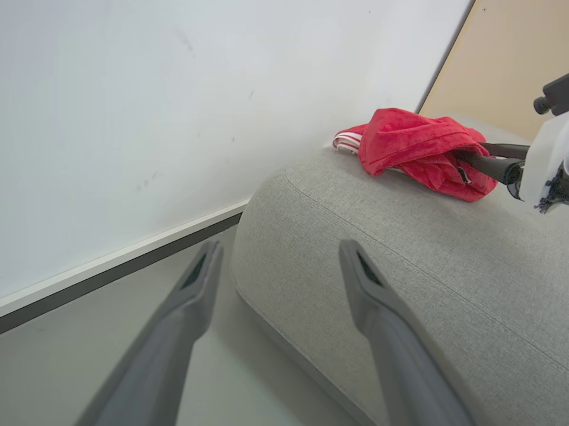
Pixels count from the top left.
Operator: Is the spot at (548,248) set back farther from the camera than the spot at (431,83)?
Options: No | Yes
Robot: No
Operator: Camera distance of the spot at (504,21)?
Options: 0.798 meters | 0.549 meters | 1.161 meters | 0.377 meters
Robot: 1.161 meters
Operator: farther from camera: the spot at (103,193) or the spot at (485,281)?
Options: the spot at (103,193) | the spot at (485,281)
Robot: the spot at (103,193)
